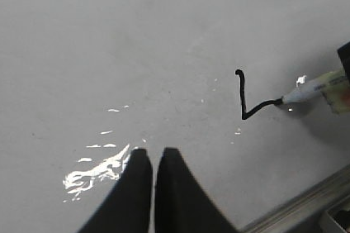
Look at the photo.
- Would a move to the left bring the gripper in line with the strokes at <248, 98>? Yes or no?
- no
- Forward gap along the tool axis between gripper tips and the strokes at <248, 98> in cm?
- 18.9 centimeters
